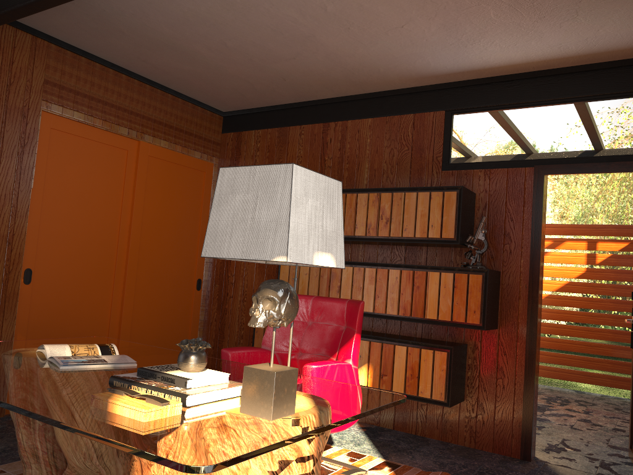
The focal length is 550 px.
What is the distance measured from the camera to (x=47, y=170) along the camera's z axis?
12.6ft

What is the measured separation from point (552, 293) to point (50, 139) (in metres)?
10.3

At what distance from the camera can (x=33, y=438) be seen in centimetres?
219

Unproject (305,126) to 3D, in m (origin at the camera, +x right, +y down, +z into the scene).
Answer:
(-0.09, -0.96, 4.74)

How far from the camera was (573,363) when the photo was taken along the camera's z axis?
6.35m

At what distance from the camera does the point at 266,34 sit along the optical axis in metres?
3.50

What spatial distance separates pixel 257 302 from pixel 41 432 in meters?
1.21

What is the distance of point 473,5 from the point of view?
116 inches

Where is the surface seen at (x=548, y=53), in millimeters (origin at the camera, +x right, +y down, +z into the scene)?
(1456, -1156, 3447)

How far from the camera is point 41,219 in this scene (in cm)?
383

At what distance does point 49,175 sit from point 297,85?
1.97m

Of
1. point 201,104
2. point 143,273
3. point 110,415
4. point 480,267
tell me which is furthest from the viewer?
point 201,104

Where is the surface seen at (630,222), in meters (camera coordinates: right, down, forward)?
(5.59, -0.26, 9.74)

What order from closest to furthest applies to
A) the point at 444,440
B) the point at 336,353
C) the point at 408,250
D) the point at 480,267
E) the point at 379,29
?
the point at 336,353 → the point at 379,29 → the point at 480,267 → the point at 444,440 → the point at 408,250

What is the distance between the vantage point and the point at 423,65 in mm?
3781

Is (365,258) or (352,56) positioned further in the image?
(365,258)

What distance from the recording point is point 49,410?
1.51m

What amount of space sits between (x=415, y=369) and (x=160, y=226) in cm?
245

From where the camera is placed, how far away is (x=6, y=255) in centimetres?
358

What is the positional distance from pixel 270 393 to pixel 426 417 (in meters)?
2.61

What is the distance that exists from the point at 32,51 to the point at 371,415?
11.5 feet

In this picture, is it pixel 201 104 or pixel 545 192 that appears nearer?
pixel 545 192

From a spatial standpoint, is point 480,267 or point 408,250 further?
point 408,250
